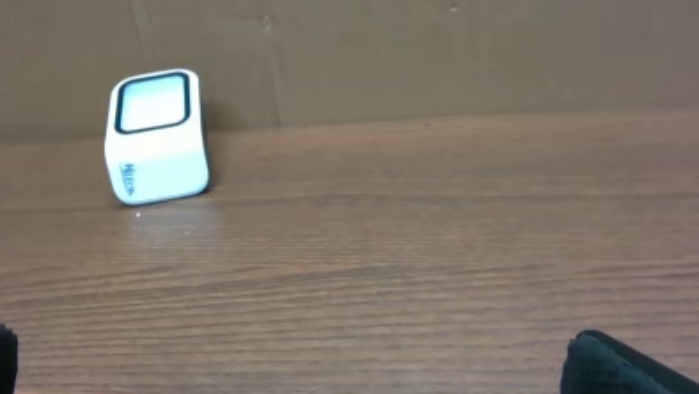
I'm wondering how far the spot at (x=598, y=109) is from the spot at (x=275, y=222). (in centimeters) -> 36
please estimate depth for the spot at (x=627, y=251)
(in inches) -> 16
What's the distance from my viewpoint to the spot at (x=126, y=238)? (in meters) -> 0.47
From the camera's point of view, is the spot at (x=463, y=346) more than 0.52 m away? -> No.
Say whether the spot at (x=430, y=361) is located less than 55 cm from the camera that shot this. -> Yes.
